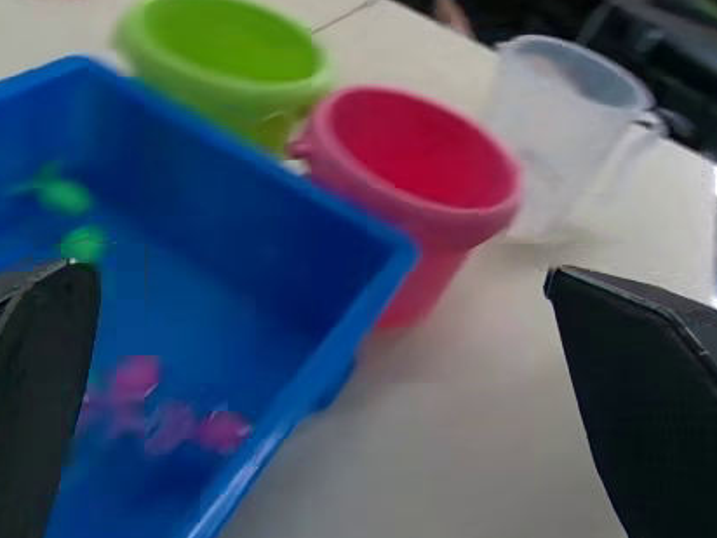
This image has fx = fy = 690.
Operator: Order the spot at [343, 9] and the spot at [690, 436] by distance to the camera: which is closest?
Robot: Looks like the spot at [690, 436].
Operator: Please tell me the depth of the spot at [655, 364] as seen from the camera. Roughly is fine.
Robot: Depth: 0.08 metres.
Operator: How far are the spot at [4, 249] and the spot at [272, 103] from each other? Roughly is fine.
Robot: Somewhere around 0.15 metres.
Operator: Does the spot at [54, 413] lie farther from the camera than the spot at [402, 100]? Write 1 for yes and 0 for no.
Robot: 0
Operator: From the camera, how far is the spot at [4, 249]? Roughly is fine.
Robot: Close to 0.30 metres.
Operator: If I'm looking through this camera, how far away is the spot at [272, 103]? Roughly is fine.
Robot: Approximately 0.35 metres.
